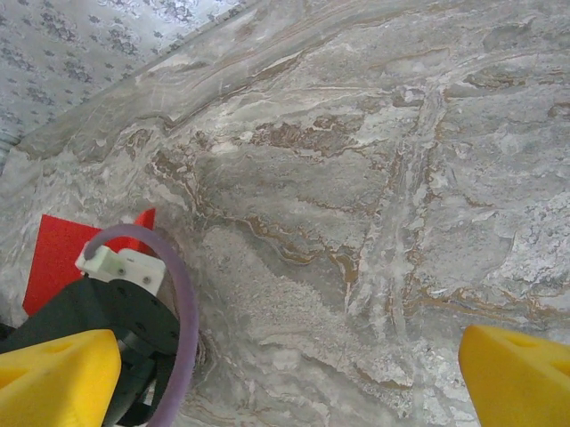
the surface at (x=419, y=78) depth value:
0.289 m
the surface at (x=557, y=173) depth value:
0.218 m
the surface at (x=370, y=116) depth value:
0.302 m
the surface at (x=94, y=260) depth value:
0.247 m
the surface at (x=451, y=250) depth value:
0.234 m
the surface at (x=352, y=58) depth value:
0.333 m
